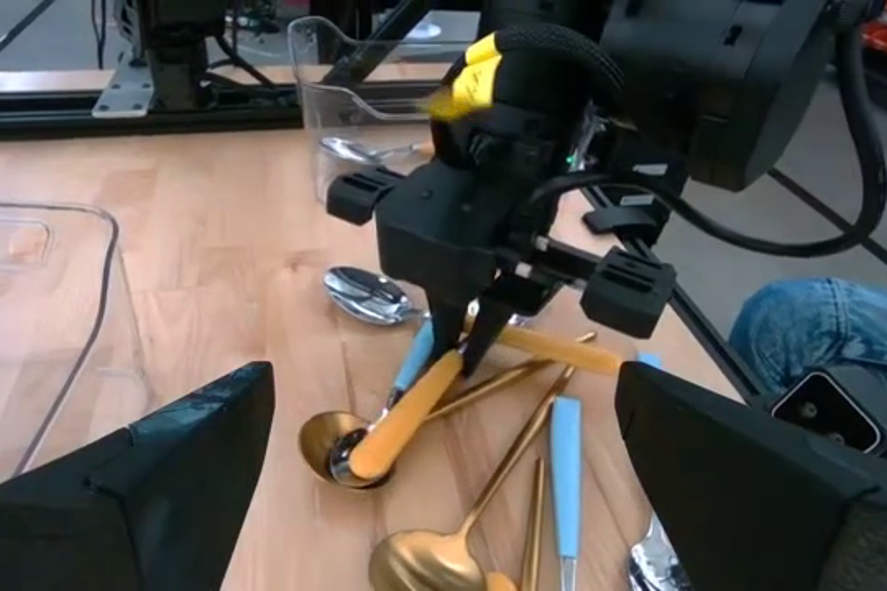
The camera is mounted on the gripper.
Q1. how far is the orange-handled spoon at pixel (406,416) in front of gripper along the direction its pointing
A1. 134 mm

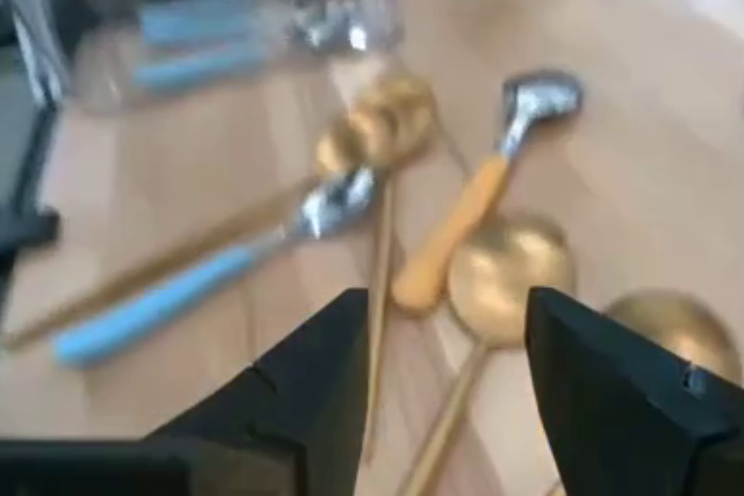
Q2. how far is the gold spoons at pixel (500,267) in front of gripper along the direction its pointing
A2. 116 mm

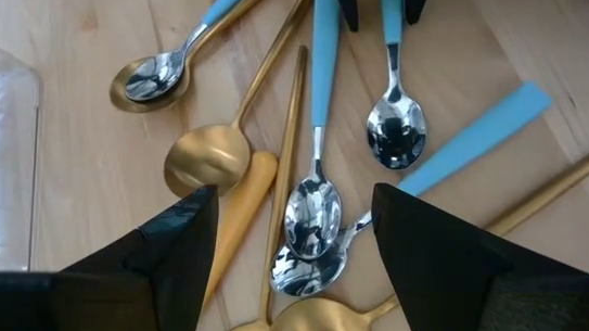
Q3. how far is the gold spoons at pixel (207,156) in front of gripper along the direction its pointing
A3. 86 mm

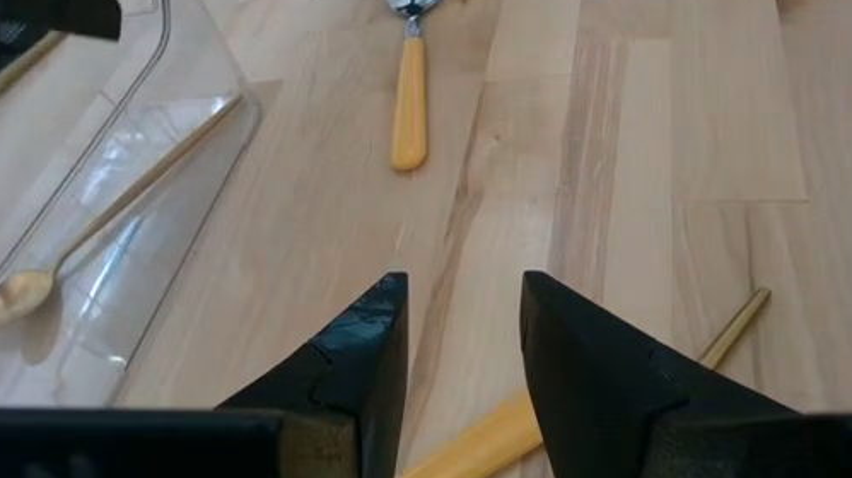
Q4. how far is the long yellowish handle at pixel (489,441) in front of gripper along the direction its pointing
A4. 56 mm

